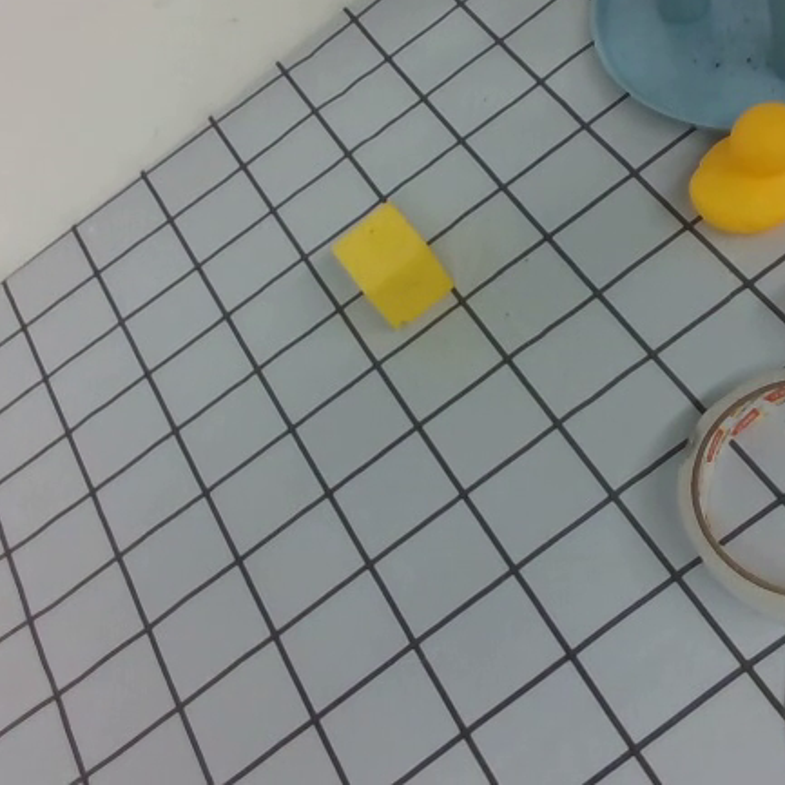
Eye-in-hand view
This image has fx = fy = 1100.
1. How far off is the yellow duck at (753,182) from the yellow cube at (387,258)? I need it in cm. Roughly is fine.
~16 cm
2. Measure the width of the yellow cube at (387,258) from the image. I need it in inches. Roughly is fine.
~2 in
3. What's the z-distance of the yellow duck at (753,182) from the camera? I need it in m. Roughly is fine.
~0.45 m
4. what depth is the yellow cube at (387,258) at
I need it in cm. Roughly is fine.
~48 cm
